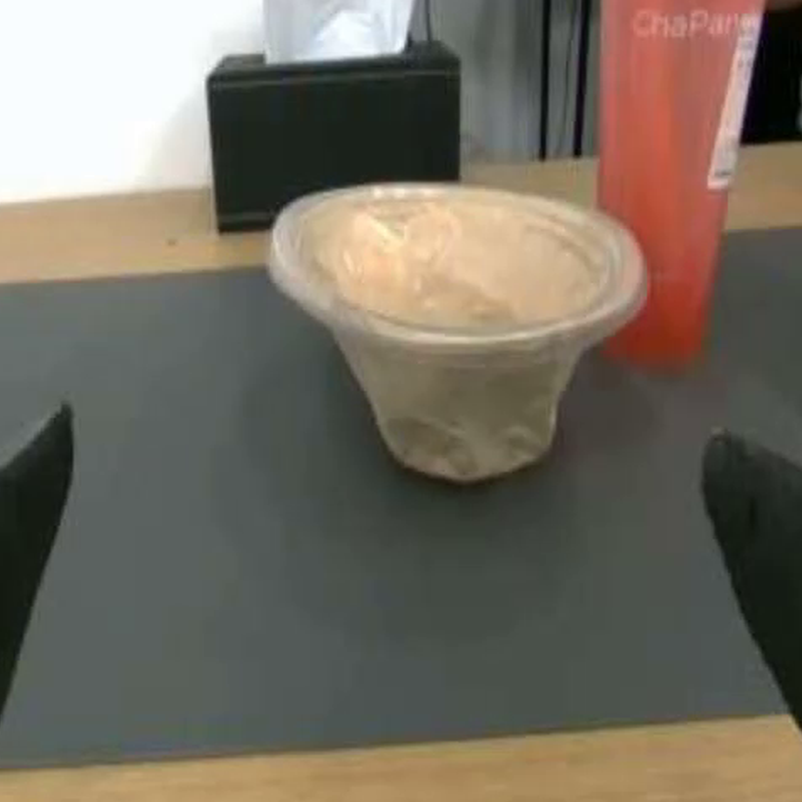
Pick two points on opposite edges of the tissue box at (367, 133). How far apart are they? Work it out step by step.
Actual size ≈ 19.2 cm
Edges: (212, 145), (459, 127)
Apparent size = √((459 - 212)² + (145 - 127)²) = 248 px
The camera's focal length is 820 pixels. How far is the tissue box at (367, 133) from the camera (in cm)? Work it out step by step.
Depth = focal length · actual size / apparent size = 820 · 19.2 / 248 = 63.5 cm
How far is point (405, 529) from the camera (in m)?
0.327
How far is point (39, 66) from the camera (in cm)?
76.5
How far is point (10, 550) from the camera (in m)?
0.111
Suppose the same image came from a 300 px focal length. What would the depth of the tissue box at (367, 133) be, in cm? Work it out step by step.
Depth = focal length · actual size / apparent size = 300 · 19.2 / 248 = 23.2 cm
